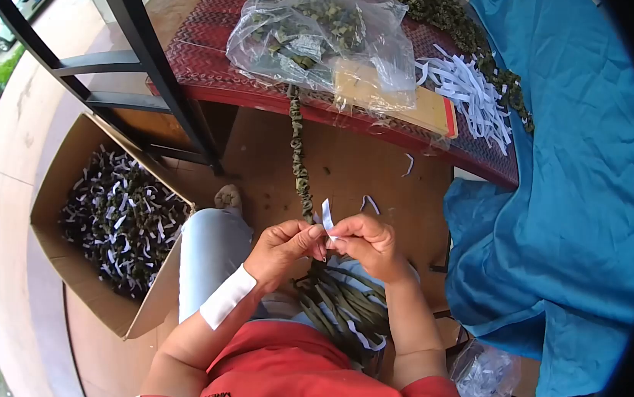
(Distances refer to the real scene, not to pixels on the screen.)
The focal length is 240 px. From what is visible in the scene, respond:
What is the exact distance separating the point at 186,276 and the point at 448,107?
59.4 cm

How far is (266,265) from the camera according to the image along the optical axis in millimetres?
272

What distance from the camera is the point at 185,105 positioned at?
348 millimetres

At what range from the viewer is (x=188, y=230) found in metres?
0.38

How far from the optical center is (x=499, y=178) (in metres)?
0.44

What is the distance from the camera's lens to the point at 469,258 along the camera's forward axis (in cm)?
64.0

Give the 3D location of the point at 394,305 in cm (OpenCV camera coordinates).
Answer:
(11.7, 15.6, 31.0)

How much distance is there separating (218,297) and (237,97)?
29.6cm

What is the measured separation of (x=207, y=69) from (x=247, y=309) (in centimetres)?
36.7

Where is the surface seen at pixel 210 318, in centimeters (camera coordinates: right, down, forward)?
(-13.3, 15.5, 25.3)

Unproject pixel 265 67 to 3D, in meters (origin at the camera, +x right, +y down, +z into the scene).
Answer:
(-0.077, -0.206, 0.325)

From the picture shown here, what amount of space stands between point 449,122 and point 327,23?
0.30 meters

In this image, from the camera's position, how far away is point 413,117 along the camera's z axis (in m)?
0.37

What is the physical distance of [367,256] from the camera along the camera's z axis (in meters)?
0.28

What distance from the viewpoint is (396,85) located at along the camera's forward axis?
31.9 cm

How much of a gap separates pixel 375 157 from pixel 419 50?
1.741ft

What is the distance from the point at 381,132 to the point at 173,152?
0.65 m

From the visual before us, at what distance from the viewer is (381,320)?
414mm
